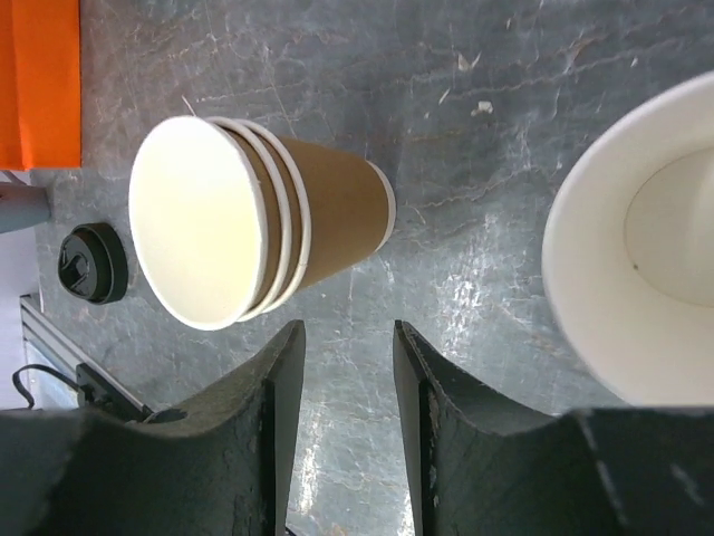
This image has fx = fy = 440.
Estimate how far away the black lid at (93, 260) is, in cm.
46.8
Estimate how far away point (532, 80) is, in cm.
20.1
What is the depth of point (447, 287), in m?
0.24
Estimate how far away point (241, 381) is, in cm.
9.3
